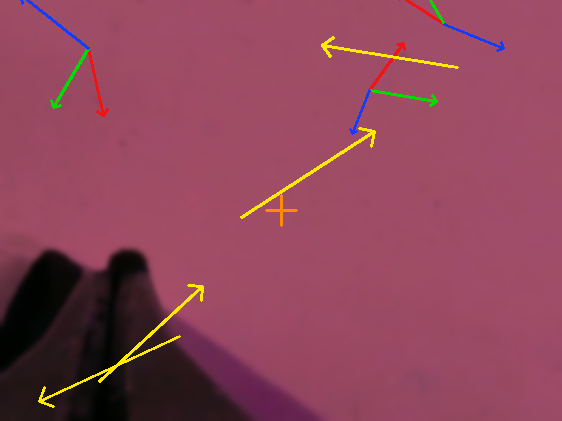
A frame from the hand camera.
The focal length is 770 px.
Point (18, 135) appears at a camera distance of 252 millimeters.
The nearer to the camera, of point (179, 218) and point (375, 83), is point (179, 218).
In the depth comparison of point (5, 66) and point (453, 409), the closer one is point (5, 66).
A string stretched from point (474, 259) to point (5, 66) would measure 236 millimeters.
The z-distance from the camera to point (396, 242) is 354 millimeters.
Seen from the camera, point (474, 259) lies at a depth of 382 millimeters.
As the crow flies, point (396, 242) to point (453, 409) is 78 millimeters.
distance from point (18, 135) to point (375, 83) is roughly 173 millimeters
